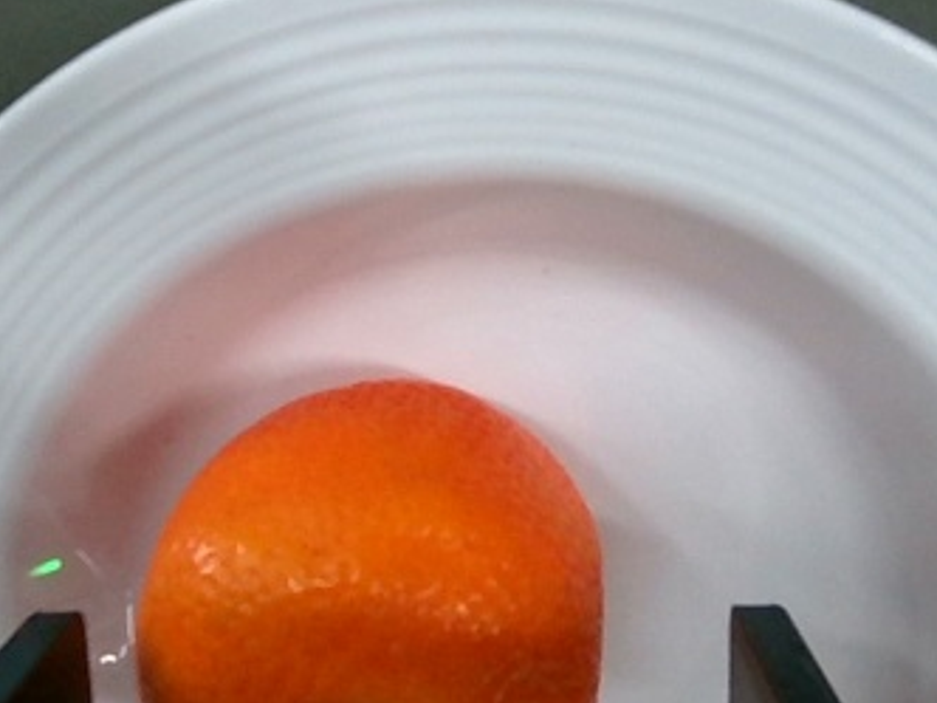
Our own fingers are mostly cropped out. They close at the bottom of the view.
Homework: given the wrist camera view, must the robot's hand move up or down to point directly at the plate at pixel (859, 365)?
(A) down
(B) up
B
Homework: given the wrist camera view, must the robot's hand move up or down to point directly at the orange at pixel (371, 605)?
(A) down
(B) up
B
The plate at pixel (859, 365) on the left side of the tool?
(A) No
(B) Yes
A
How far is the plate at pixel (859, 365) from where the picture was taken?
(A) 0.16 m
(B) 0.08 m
A
